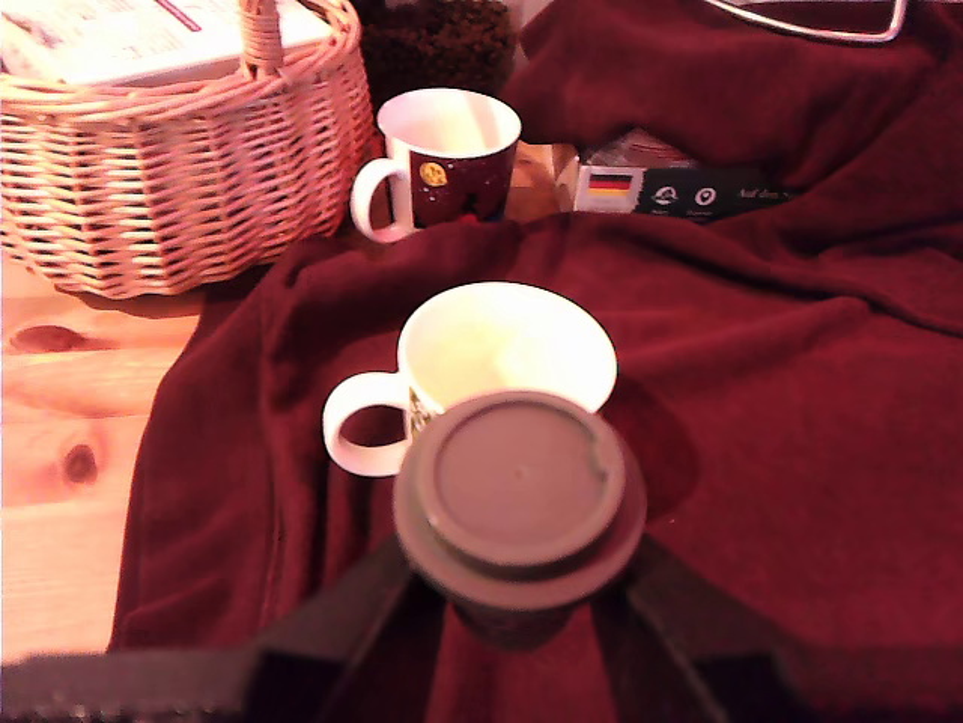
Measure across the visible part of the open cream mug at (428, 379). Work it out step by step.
True span ≈ 11.2 cm
Endpoints: (324, 412), (599, 326)
Span in the image = √((599 - 324)² + (412 - 326)²) = 288 px
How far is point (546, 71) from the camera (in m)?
0.425
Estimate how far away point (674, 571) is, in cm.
9.5
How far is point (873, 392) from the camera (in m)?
0.366
